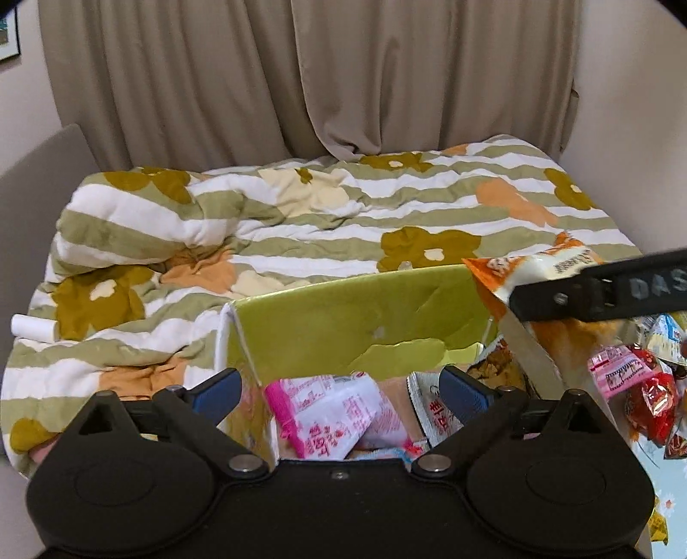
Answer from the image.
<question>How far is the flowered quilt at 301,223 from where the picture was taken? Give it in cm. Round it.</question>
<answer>76</answer>
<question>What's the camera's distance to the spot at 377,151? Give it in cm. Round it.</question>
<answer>106</answer>
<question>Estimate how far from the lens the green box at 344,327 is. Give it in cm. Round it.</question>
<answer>25</answer>
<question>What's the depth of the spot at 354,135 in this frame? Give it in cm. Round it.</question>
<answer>101</answer>
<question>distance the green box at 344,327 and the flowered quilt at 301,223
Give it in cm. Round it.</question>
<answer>55</answer>
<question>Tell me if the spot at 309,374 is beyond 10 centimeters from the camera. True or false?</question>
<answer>true</answer>
